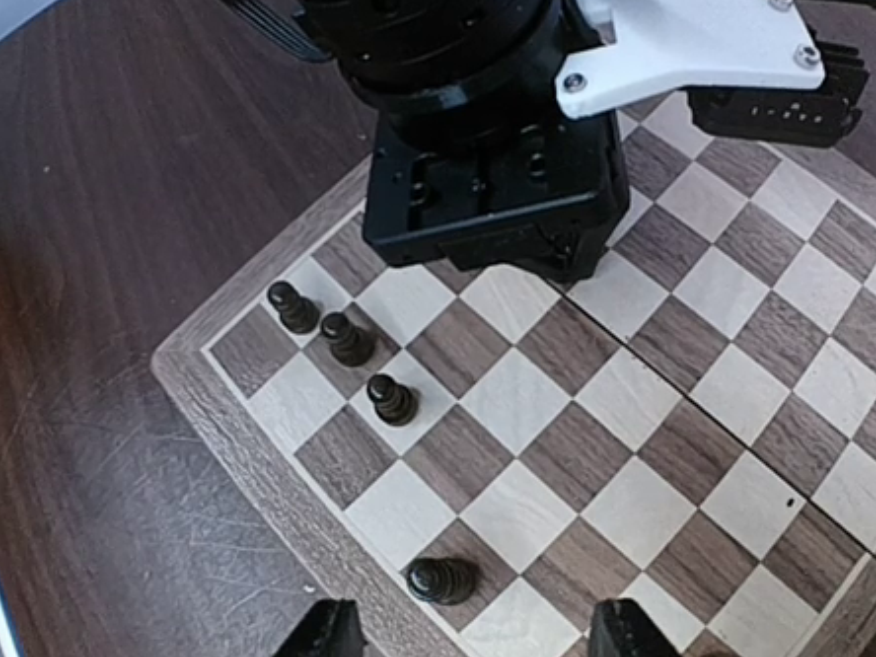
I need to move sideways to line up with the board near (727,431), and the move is 3.7 inches to the right.
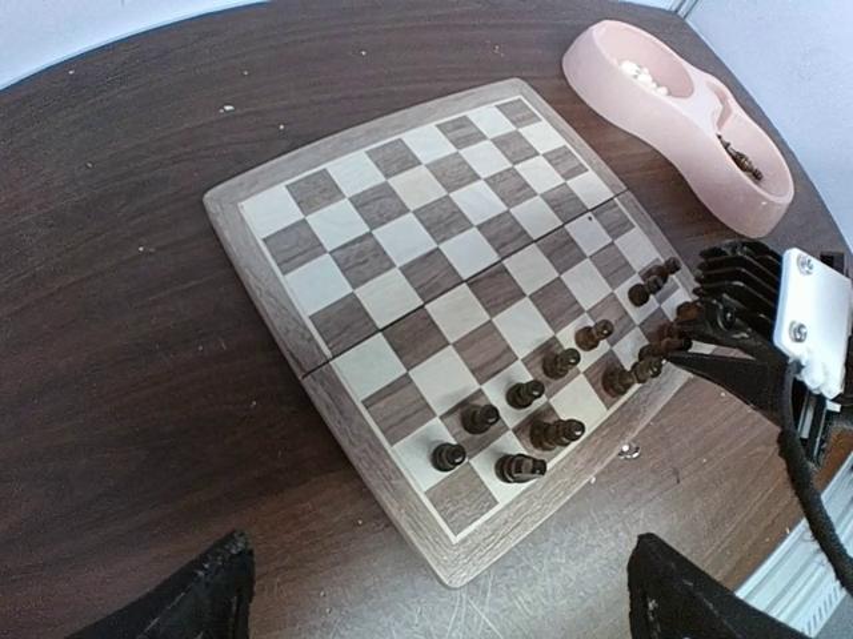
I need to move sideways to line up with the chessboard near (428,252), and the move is 0.4 inches to the left.
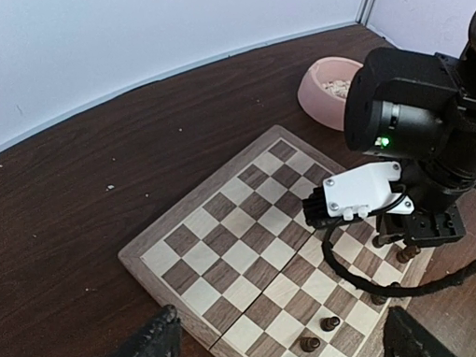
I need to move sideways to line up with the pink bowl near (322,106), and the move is 2.5 inches to the right.
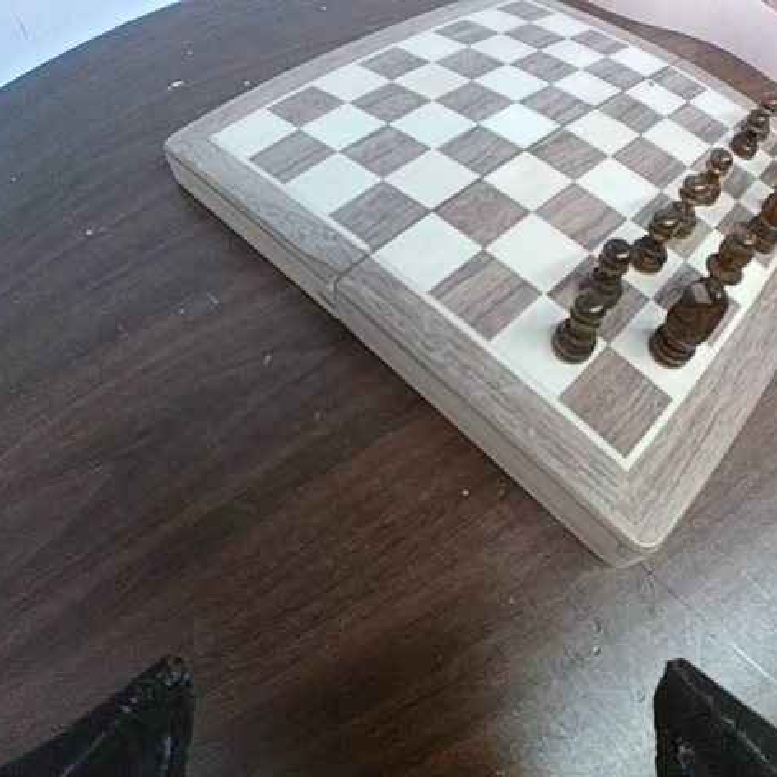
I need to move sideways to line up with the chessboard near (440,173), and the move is 0.2 inches to the right.
